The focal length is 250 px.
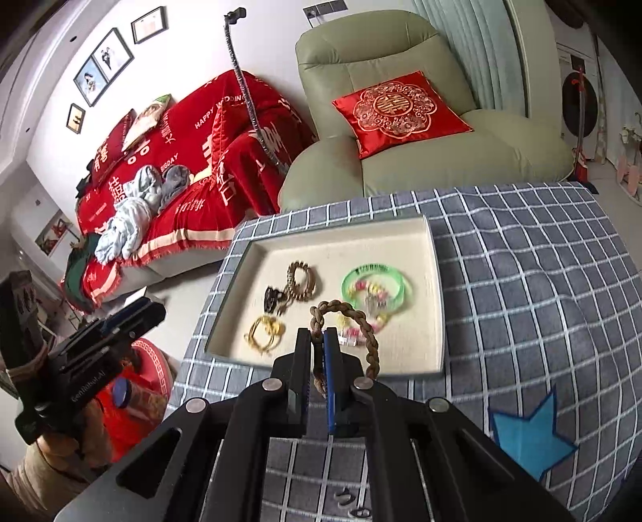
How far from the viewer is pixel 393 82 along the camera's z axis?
0.722 metres

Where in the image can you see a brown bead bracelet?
(301,281)

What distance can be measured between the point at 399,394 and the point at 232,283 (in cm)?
28.2

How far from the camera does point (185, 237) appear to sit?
40.98 inches

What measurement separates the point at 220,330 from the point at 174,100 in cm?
185.9

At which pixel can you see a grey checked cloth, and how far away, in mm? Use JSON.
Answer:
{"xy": [522, 281], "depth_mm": 222}

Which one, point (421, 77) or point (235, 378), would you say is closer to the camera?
point (235, 378)

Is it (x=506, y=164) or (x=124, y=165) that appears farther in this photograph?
(x=124, y=165)

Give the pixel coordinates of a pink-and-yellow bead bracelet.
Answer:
(380, 321)

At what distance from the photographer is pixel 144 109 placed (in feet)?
3.780

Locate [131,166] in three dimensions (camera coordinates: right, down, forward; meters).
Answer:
(-1.383, -0.812, 1.353)

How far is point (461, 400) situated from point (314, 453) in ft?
0.517

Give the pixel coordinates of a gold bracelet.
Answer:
(265, 331)

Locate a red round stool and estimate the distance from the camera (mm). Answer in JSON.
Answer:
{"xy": [155, 367], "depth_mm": 646}

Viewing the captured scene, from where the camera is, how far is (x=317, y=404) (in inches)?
9.52

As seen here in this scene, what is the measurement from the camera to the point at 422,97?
663 mm

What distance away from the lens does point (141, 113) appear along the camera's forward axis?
45.33 inches

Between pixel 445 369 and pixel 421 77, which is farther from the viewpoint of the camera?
pixel 421 77

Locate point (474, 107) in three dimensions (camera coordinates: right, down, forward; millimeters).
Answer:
(743, -774, 762)

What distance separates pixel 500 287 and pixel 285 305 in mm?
285

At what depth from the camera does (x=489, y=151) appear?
0.509 metres

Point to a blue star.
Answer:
(530, 438)

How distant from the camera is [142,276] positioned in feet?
4.350
